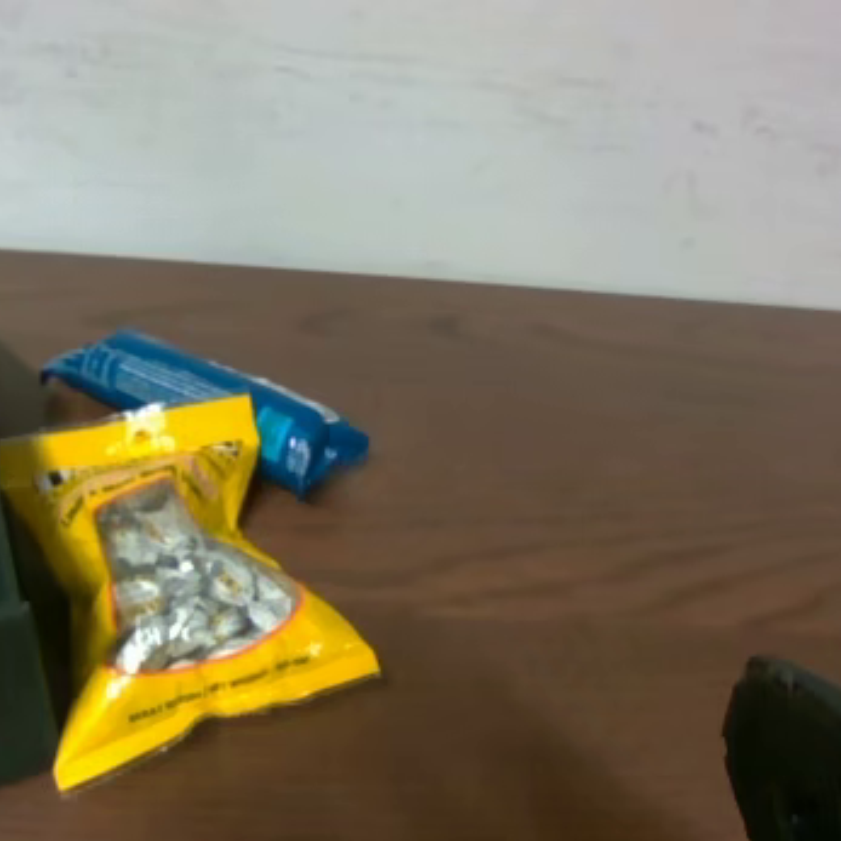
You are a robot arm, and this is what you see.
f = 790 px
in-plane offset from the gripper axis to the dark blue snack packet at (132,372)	Left by 11.0 cm, down by 6.9 cm.
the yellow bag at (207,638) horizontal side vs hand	Left.
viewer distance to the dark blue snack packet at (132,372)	40.5 cm.
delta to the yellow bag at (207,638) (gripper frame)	Left by 4.7 cm, down by 10.5 cm, forward by 14.4 cm.
